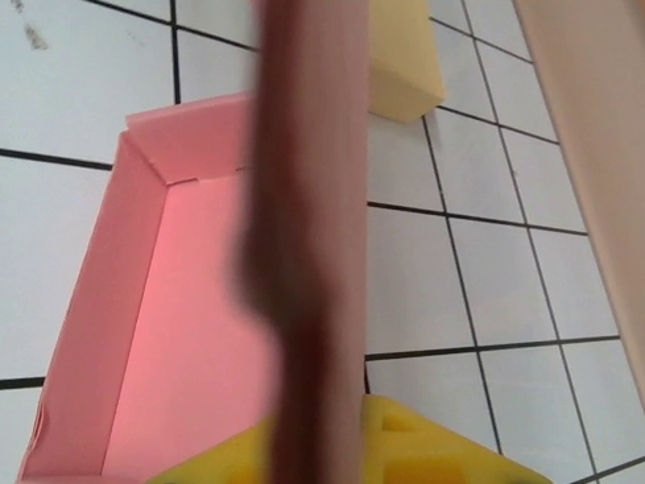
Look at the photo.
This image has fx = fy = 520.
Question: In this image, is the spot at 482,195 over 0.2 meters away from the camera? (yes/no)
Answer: Yes

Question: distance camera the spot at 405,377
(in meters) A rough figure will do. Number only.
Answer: 0.31

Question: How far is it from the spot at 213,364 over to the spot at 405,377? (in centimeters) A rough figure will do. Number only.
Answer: 14

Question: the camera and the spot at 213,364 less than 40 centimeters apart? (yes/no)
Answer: Yes

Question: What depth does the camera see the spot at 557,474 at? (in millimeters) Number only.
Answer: 355

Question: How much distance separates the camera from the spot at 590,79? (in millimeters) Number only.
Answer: 548

